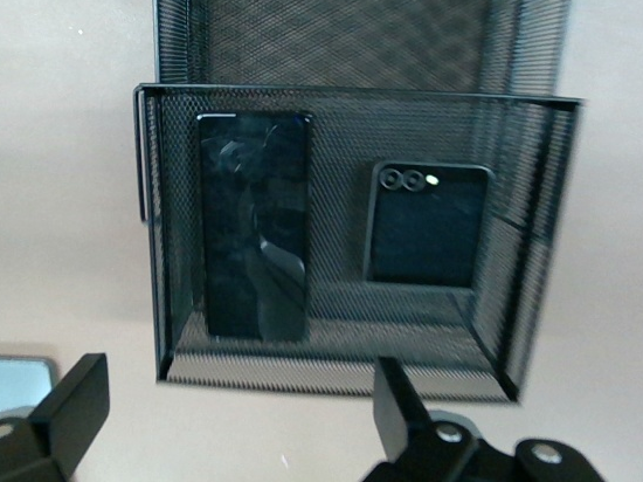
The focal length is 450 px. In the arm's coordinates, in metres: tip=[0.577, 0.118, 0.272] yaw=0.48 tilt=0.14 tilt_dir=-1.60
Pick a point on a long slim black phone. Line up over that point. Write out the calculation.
Long slim black phone: at (254, 225)
Going straight down, the gripper lands at: (270, 247)
Error right in the image ≈ -0.010 m
Error up in the image ≈ 0.014 m
Image right, in the arm's axes = (cos(yaw), sin(yaw)) = (cos(0.48), sin(0.48)) = (0.887, 0.462)
Image up, in the arm's axes = (-sin(yaw), cos(yaw)) = (-0.462, 0.887)
Move = error right × image right + error up × image up = -0.010 × (0.887, 0.462) + 0.014 × (-0.462, 0.887) = (-0.015, 0.008) m
New position = tip + move = (0.577, 0.118) + (-0.015, 0.008) = (0.562, 0.126) m
Distance to move = √((-0.015)² + 0.008²) = 0.017 m
Lined up before the move (within 0.02 m)? 0.017 < 0.02, so yes
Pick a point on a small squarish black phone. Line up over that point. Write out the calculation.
Small squarish black phone: at (424, 224)
Going straight down, the gripper lands at: (270, 247)
Error right in the image ≈ 0.096 m
Error up in the image ≈ 0.017 m
Image right, in the arm's axes = (cos(yaw), sin(yaw)) = (cos(0.48), sin(0.48)) = (0.887, 0.462)
Image up, in the arm's axes = (-sin(yaw), cos(yaw)) = (-0.462, 0.887)
Move = error right × image right + error up × image up = 0.096 × (0.887, 0.462) + 0.017 × (-0.462, 0.887) = (0.077, 0.059) m
New position = tip + move = (0.577, 0.118) + (0.077, 0.059) = (0.654, 0.177) m
Distance to move = √(0.077² + 0.059²) = 0.097 m
Lined up before the move (within 0.02 m)? 0.097 ≥ 0.02, so no
